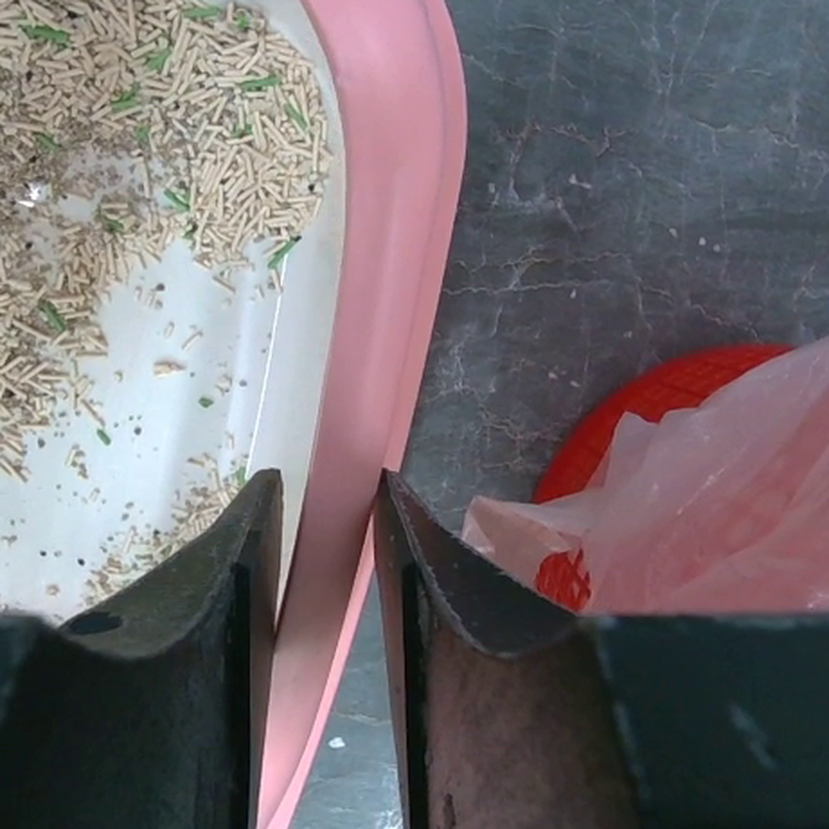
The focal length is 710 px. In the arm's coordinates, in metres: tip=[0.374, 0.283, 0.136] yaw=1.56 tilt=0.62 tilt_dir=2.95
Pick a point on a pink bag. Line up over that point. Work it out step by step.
Pink bag: pixel (763, 499)
Going straight down, the gripper lands at: (324, 488)
Offset right in the image ~ 0.091 m
Offset up in the image ~ -0.002 m
Image right, in the arm's axes = (cos(yaw), sin(yaw)) = (cos(1.56), sin(1.56)) = (0.011, 1.000)
Image up, in the arm's axes = (-sin(yaw), cos(yaw)) = (-1.000, 0.011)
Move = offset right * image right + offset up * image up = 0.091 * (0.011, 1.000) + (-0.002) * (-1.000, 0.011) = (0.003, 0.091) m
Goal = tip + move = (0.374, 0.283) + (0.003, 0.091) = (0.377, 0.374) m
Distance to move = sqrt(0.003**2 + 0.091**2) = 0.091 m
Lined up before moving (within 0.02 m)? 0.091 >= 0.02, so no
